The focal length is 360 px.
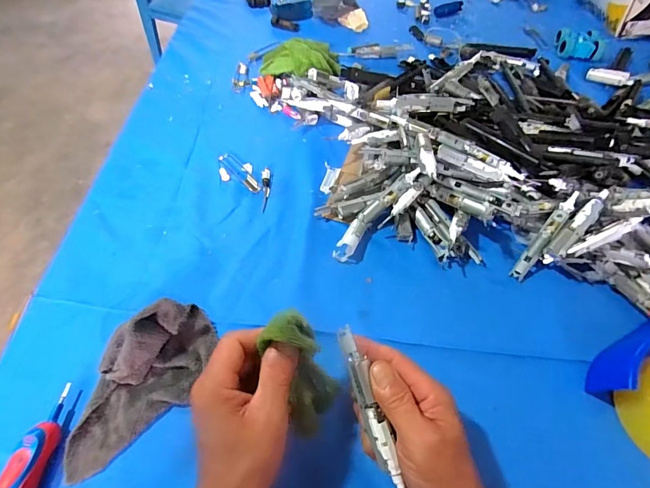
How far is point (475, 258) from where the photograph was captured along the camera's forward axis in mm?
436

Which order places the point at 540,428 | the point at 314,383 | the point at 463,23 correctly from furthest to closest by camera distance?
the point at 463,23 > the point at 540,428 > the point at 314,383

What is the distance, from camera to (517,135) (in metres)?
0.456

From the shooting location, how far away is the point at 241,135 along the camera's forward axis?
0.557 meters

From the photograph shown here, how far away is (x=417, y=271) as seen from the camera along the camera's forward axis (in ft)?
1.387

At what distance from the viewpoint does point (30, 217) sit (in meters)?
1.246

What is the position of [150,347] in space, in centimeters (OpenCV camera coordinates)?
(-16.7, 9.9, 33.7)

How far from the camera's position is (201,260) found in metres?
0.422

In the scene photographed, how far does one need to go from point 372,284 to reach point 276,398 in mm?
188

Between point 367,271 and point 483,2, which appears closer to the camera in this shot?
point 367,271

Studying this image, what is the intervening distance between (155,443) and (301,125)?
0.458 m

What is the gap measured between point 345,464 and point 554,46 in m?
0.857

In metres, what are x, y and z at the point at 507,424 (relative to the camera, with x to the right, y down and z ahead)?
(0.168, 0.166, 0.329)

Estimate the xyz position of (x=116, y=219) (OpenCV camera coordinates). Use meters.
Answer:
(-0.264, -0.031, 0.447)

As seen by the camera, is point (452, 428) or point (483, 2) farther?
point (483, 2)

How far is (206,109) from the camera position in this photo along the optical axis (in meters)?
0.585

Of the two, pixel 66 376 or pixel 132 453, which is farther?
pixel 66 376

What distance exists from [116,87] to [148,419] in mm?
1834

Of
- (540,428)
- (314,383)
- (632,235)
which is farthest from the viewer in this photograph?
(632,235)

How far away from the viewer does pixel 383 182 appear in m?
0.488

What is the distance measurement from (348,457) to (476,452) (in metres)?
0.116

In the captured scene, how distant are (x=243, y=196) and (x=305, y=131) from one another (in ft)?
0.509

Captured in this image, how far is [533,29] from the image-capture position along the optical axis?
2.526 ft
